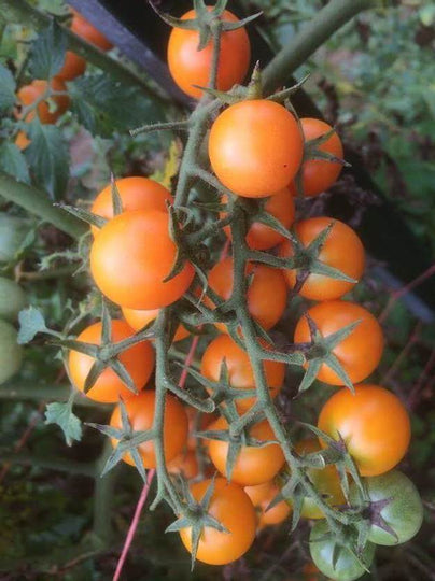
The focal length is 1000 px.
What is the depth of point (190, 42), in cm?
30.9
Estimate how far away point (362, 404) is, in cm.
31.0
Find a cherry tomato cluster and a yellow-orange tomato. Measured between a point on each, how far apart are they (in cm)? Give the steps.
Cherry tomato cluster: pixel (227, 362), depth: about 30.3 cm
Yellow-orange tomato: pixel (138, 260), depth: about 26.3 cm
Difference across the image: about 3.8 cm
Depth difference = 30.3 - 26.3 = 4.0 cm
Straight-line distance = sqrt(difference across the image^2 + depth difference^2) = sqrt(3.8^2 + 4.0^2) = 5.5 cm
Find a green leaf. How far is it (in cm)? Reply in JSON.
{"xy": [109, 104], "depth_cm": 37.6}
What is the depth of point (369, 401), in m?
0.310
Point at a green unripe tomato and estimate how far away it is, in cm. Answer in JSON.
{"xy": [394, 507], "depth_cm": 31.4}
